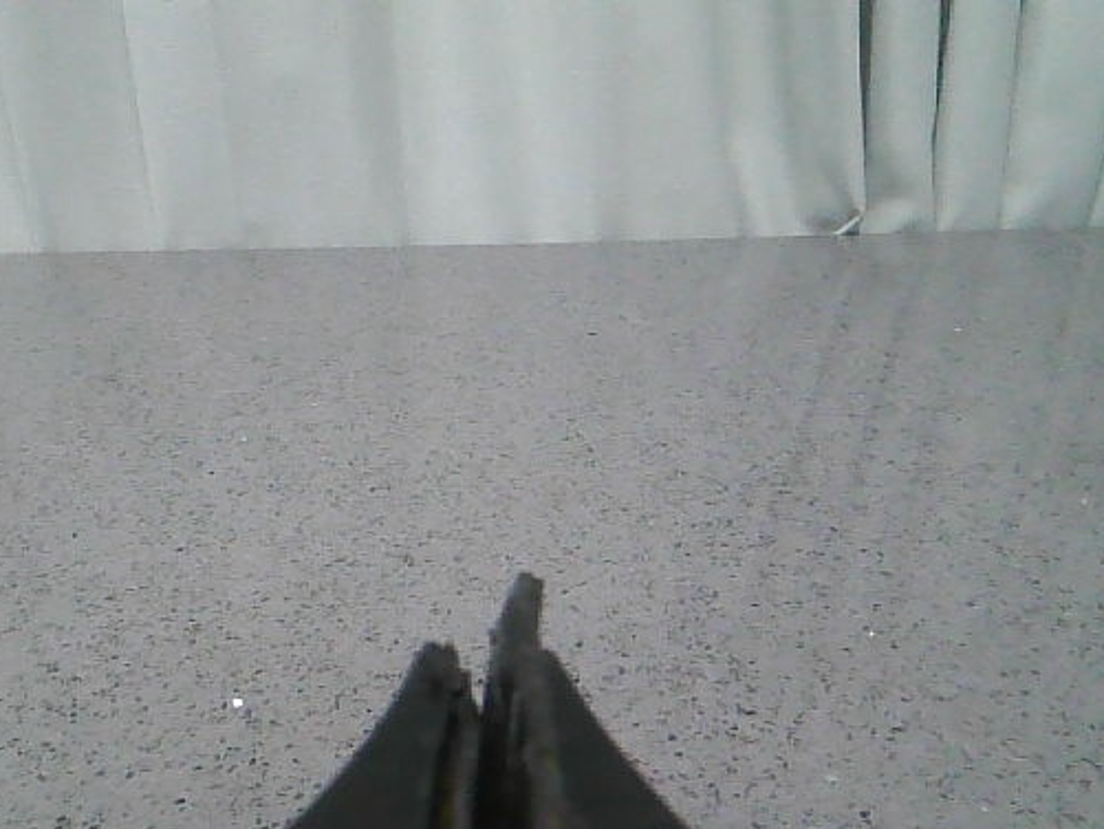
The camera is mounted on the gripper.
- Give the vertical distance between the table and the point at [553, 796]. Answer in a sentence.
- Its height is 17.9 centimeters.
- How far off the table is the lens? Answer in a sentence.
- The camera is at 24.3 centimeters.
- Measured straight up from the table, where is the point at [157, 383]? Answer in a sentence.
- It's 0.0 centimeters up.
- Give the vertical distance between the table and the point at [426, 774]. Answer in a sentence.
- Its height is 17.8 centimeters.
